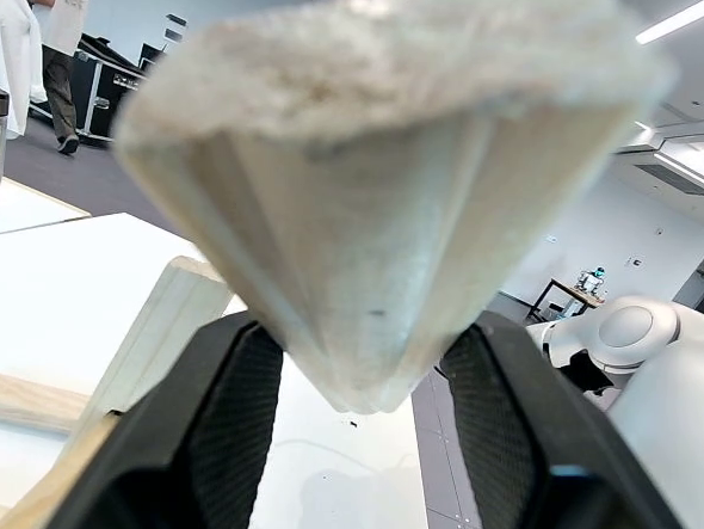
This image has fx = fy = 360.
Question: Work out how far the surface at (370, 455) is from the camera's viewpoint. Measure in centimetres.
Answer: 45.1 centimetres

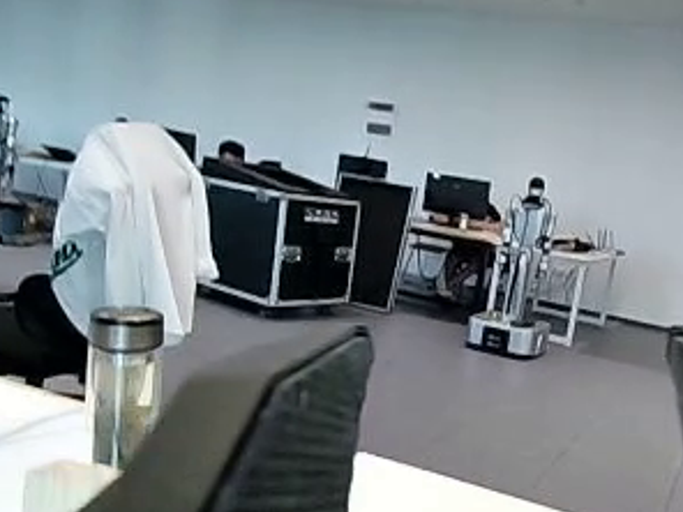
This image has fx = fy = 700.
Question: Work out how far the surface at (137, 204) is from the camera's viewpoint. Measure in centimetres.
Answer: 201.8 centimetres

